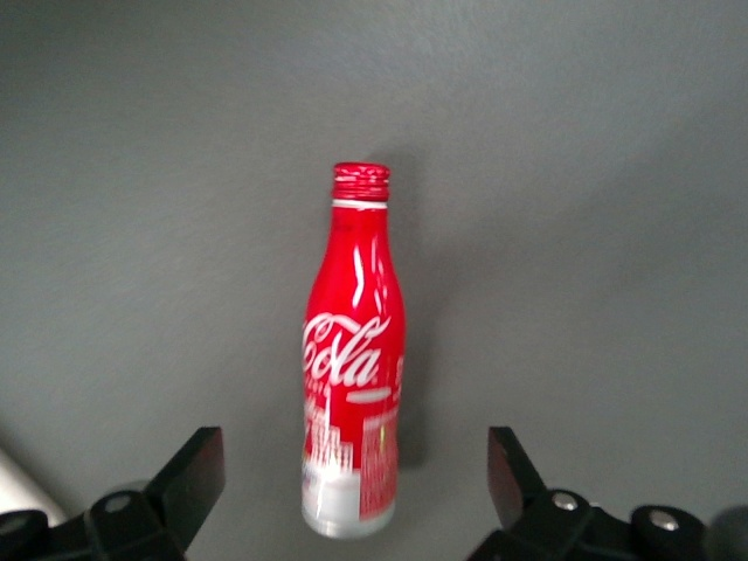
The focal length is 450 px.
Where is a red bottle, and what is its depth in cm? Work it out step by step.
Position in the image: (354, 326)
Edges: (354, 163), (354, 537)
Size in pixels = 537 - 163 = 374 px
Actual size: about 18.3 cm
Distance = focal length * actual size / size in pixels = 450 * 18.3 / 374 = 22.0 cm
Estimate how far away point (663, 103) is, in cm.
23.7
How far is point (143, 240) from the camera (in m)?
0.248
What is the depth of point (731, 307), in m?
0.257
